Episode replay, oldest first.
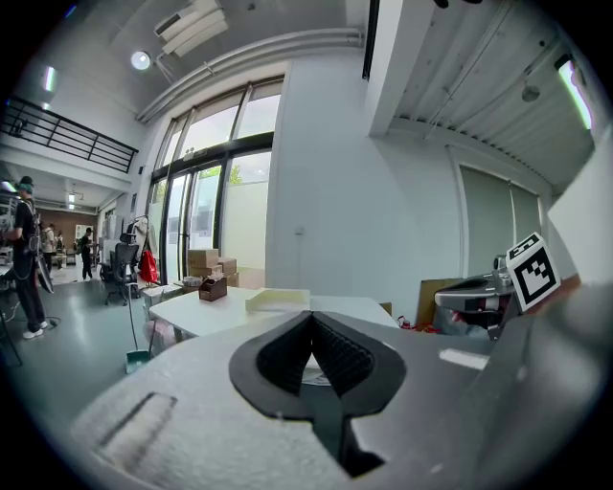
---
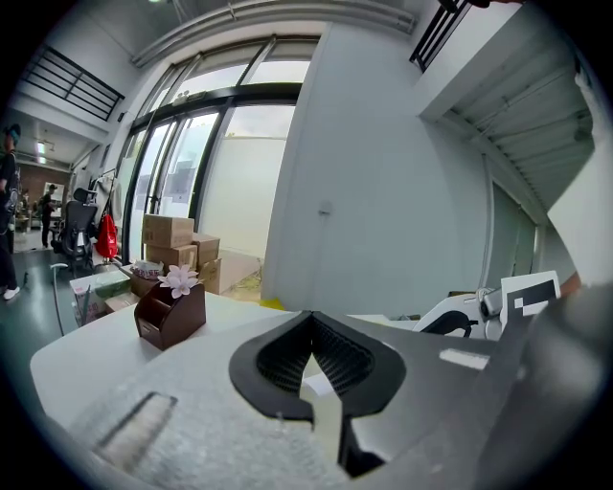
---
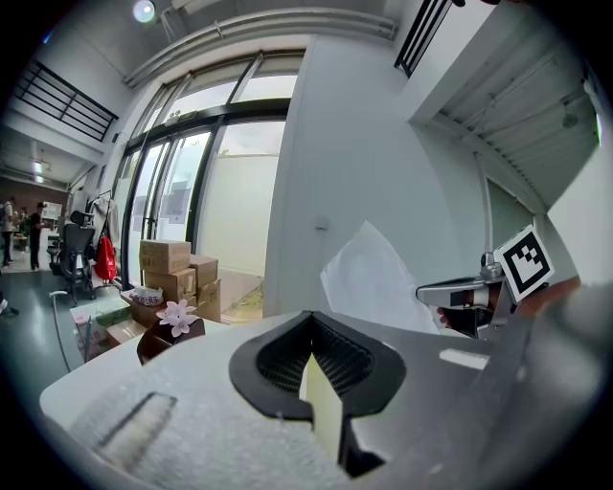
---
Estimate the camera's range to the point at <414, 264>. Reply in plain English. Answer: From where the picture was taken, the point at <414, 264> is about 0.99 metres away.
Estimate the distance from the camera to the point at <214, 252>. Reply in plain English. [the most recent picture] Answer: From the look of it, the point at <214, 252> is 1.33 metres from the camera.
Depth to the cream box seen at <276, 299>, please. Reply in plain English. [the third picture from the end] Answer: The cream box seen at <276, 299> is at a depth of 0.82 metres.
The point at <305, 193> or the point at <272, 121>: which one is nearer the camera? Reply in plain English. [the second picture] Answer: Between the point at <305, 193> and the point at <272, 121>, the one closer to the camera is the point at <305, 193>.
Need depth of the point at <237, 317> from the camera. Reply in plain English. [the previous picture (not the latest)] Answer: From the lens, the point at <237, 317> is about 0.39 metres away.
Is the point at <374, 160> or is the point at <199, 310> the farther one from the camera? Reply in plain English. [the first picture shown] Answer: Checking the point at <374, 160> against the point at <199, 310>, the farther from the camera turns out to be the point at <374, 160>.
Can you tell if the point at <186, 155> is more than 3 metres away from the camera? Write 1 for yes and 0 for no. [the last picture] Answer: 0
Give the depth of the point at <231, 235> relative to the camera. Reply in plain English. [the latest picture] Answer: Measured from the camera, the point at <231, 235> is 1.33 metres away.
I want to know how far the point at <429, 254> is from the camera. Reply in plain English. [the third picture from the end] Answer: From the look of it, the point at <429, 254> is 1.28 metres from the camera.
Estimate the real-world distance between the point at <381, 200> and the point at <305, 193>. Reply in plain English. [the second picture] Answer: A straight line from the point at <381, 200> to the point at <305, 193> would be 0.56 metres long.
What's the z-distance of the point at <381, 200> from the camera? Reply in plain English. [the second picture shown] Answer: Seen from the camera, the point at <381, 200> lies at a depth of 0.99 metres.
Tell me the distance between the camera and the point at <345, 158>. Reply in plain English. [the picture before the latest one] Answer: The depth of the point at <345, 158> is 0.98 metres.
